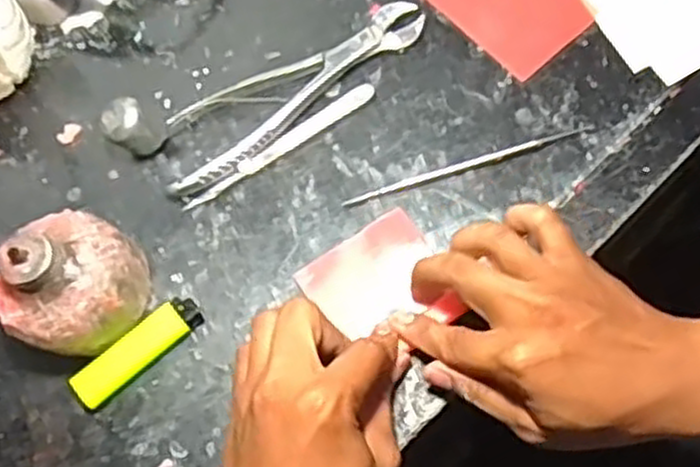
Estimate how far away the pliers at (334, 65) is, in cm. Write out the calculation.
Edges: (173, 198), (420, 9)
Real size parallel to the image plane ≈ 20.2 cm
Apparent size = √((420 - 173)² + (198 - 9)²) = 311 px
Focal length ≈ 790 px
Depth = focal length · real size / apparent size = 790 · 20.2 / 311 = 51.3 cm
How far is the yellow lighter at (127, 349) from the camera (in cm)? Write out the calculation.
Edges: (77, 400), (194, 303)
Real size parallel to the image plane ≈ 8.7 cm
Apparent size = √((194 - 77)² + (400 - 303)²) = 152 px
Depth = focal length · real size / apparent size = 790 · 8.7 / 152 = 45.2 cm
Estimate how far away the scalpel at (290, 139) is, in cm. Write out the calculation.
Edges: (184, 208), (373, 88)
Real size parallel to the image plane ≈ 14.2 cm
Apparent size = √((373 - 184)² + (208 - 88)²) = 224 px
Depth = focal length · real size / apparent size = 790 · 14.2 / 224 = 50.1 cm
